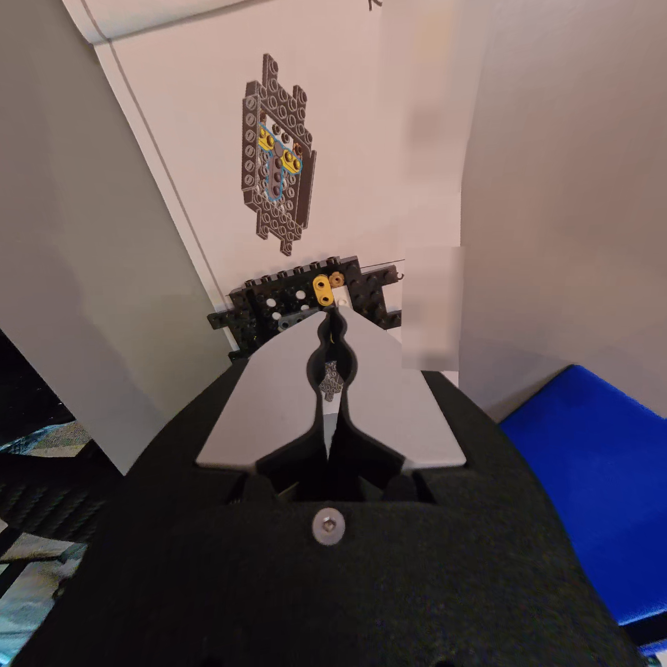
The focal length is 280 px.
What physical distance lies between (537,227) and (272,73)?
0.426 feet

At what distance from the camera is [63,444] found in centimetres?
97.0

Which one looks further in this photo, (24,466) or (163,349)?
(24,466)

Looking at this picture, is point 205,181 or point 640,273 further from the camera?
point 640,273

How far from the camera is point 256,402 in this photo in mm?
79

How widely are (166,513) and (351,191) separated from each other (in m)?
0.125

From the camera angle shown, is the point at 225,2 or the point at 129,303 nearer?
the point at 225,2

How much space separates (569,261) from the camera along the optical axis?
13.9cm

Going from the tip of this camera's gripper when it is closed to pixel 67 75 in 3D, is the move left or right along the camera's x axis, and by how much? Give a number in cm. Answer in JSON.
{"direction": "left", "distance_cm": 9.7}

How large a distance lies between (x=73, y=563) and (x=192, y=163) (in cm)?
258.0

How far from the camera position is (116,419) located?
0.630 feet

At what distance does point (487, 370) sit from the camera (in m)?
0.172

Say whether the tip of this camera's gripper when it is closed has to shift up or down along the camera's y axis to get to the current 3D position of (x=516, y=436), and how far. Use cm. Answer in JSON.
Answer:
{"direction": "down", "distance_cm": 7.4}

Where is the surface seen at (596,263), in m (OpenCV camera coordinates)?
(0.131, -0.035, 0.140)

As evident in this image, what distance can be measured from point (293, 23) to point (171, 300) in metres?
0.126

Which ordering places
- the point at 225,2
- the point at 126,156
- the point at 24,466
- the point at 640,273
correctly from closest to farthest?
the point at 225,2 < the point at 126,156 < the point at 640,273 < the point at 24,466

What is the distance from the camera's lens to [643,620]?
0.179 m

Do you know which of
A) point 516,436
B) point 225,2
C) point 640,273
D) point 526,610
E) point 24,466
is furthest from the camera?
point 24,466

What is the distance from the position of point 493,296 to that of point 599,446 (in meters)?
0.088

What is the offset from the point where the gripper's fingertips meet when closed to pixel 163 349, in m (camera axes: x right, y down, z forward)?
(-0.099, 0.019, 0.020)

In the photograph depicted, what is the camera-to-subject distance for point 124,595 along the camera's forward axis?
42 mm

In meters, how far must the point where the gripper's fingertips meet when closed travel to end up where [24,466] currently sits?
0.362

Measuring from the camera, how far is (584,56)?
10.2 centimetres

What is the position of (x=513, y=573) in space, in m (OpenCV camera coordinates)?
(0.028, 0.038, 0.044)

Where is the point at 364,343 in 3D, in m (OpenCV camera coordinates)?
(0.011, 0.004, 0.102)

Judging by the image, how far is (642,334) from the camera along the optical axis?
0.523ft

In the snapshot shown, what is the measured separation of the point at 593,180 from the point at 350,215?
0.106 meters
